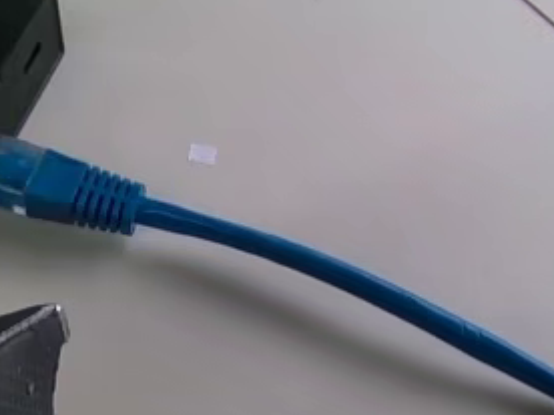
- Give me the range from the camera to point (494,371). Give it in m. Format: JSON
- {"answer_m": 0.144}
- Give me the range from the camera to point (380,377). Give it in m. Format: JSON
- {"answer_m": 0.140}
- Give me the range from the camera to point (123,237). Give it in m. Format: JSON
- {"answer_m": 0.152}
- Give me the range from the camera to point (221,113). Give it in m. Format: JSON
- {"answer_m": 0.173}
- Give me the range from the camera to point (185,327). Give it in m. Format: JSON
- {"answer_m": 0.141}
